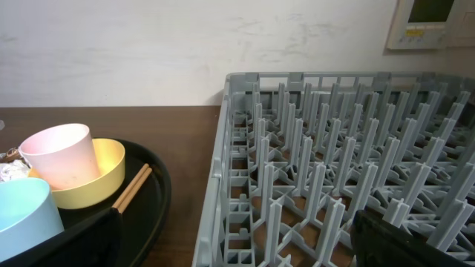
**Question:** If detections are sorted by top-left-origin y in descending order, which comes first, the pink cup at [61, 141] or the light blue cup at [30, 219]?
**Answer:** The light blue cup.

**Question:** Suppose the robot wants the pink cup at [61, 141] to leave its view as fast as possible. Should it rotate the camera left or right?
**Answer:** Right.

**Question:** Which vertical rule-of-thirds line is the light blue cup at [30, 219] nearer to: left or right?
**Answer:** Left.

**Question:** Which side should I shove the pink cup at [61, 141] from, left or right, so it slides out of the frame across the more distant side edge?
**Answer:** Left.

